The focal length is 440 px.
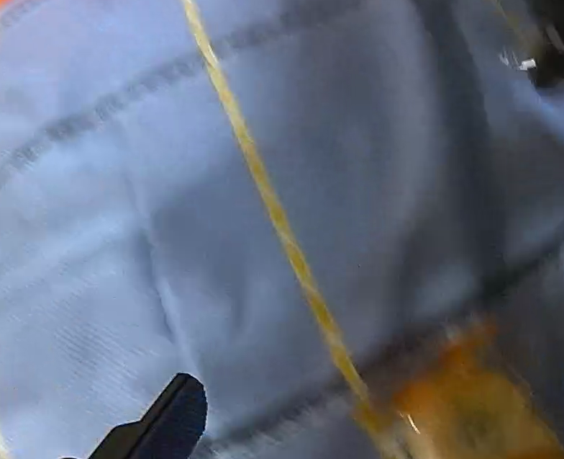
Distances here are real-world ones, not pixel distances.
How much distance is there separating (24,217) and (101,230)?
0.052m

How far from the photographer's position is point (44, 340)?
0.190 meters

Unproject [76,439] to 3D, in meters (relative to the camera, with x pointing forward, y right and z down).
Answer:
(0.171, -0.099, 0.090)

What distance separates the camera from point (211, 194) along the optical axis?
204 mm

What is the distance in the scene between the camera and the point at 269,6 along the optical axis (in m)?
0.235

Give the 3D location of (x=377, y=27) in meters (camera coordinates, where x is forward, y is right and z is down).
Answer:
(0.219, 0.046, -0.110)

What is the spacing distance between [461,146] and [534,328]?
0.089 meters

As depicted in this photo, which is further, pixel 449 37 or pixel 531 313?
pixel 449 37

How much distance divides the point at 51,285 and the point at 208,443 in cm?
10.9

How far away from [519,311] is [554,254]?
0.032m

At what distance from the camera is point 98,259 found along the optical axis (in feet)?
0.669

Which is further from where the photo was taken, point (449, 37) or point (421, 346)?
point (449, 37)

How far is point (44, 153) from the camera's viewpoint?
0.226 meters

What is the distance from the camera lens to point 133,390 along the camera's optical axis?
17.6 cm

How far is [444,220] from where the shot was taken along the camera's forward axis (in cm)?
18.0

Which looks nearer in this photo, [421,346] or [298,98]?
[421,346]

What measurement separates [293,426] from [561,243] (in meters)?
0.140

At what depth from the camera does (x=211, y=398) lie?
0.559ft

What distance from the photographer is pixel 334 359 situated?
0.168 m

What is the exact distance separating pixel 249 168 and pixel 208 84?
0.057 meters

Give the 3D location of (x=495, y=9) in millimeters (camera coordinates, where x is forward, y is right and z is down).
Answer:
(217, 117, -134)
